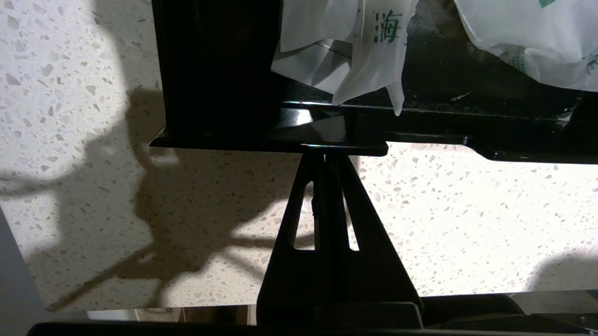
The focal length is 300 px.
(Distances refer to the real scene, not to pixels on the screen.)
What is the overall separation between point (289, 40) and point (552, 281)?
27.7cm

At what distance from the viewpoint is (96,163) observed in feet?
0.510

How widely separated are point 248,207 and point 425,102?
0.367 ft

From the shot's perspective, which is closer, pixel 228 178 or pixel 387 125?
pixel 387 125

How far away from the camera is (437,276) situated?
0.734ft

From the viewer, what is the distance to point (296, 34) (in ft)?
0.382

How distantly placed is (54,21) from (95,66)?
0.070 feet

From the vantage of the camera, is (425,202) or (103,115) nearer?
(103,115)

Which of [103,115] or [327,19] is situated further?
[103,115]

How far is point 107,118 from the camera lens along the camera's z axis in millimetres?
147

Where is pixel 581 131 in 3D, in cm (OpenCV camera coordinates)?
(14.1, -1.9, 14.9)

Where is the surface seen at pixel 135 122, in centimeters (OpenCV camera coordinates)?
(-8.1, -2.4, 14.9)

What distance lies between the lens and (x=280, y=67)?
13.9 cm

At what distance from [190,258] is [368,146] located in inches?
5.46

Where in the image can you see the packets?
[364, 47]

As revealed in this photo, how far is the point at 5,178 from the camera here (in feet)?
0.503

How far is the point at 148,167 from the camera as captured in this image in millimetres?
160

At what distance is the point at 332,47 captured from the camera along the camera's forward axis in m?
0.133
